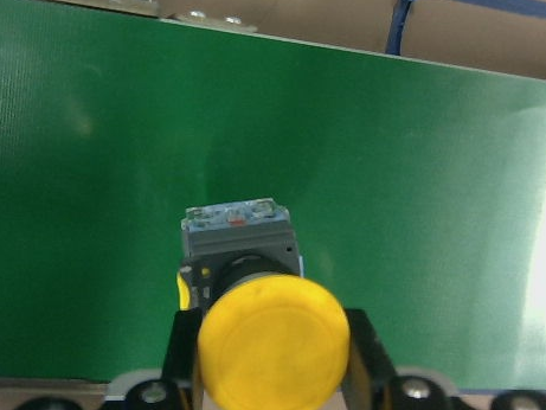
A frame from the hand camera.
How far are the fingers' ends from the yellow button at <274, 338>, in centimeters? Approximately 3.1 cm.
